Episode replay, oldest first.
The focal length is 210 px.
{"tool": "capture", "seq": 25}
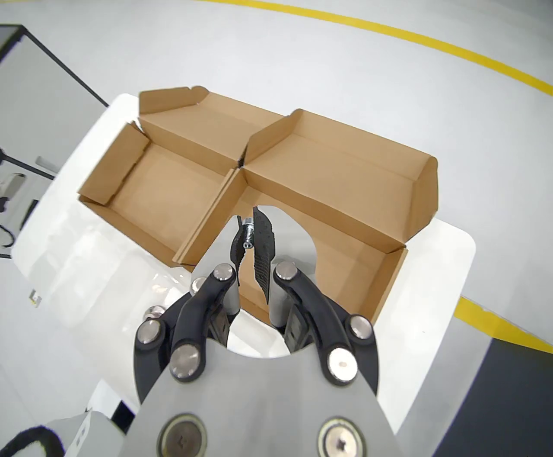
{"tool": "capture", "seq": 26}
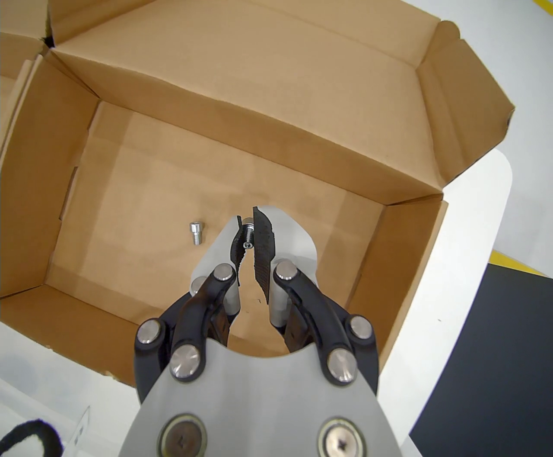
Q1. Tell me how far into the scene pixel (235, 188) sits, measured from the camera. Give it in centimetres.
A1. ~20.4 centimetres

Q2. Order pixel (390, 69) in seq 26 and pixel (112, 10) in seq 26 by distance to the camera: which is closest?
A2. pixel (112, 10) in seq 26

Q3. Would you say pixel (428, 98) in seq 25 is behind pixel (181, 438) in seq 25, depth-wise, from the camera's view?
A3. yes

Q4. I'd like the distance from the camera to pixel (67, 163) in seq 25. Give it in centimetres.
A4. ~58.1 centimetres

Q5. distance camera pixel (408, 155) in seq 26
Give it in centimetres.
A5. ~14.4 centimetres

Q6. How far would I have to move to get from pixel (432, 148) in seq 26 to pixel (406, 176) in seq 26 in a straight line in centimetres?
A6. ~4.8 centimetres

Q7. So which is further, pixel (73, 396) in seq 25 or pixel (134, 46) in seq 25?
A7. pixel (134, 46) in seq 25

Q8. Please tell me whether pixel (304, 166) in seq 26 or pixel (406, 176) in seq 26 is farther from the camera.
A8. pixel (304, 166) in seq 26

